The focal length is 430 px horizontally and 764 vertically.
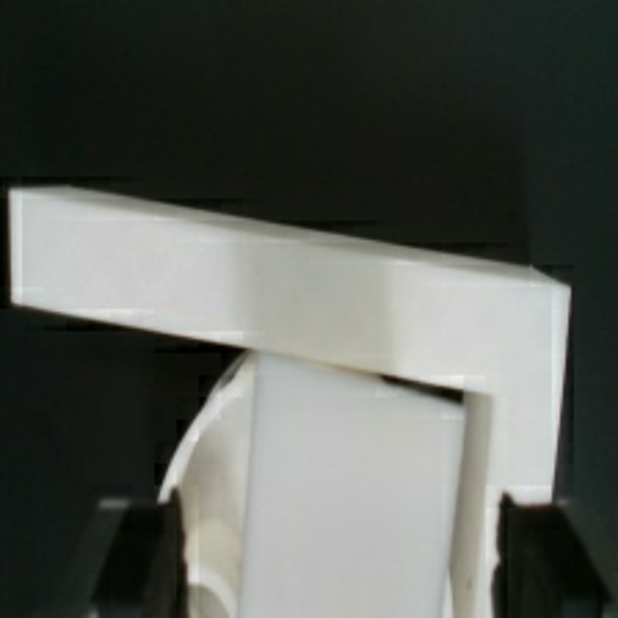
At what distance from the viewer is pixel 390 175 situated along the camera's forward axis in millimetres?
153

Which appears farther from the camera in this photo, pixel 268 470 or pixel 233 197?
pixel 233 197

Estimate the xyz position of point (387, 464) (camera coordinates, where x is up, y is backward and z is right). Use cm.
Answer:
(-1.5, -7.1, 1.2)

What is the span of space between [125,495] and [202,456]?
0.039 metres

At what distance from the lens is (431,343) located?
12.9 cm

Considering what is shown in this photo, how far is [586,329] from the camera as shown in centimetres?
15.4

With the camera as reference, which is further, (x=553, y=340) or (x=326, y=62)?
(x=326, y=62)

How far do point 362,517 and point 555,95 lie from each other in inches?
4.76

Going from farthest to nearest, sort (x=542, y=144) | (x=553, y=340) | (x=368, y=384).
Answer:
1. (x=542, y=144)
2. (x=553, y=340)
3. (x=368, y=384)

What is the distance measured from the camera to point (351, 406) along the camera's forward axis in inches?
2.78

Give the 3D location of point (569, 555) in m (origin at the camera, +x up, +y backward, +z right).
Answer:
(-0.024, -0.072, 0.042)

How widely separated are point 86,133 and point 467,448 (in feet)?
0.483

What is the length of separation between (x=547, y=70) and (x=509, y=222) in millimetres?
31

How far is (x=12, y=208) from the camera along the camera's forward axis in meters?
0.133

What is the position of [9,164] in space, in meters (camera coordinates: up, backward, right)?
(0.029, -0.162, -0.113)

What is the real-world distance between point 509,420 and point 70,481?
161 mm

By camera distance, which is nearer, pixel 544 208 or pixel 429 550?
pixel 429 550

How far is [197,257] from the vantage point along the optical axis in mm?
130

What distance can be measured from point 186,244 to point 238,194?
0.032 meters

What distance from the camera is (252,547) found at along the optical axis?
0.246 ft

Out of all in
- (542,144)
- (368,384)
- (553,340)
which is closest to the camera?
(368,384)

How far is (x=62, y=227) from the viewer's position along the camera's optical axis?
0.132 m

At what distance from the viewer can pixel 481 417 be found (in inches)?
5.34
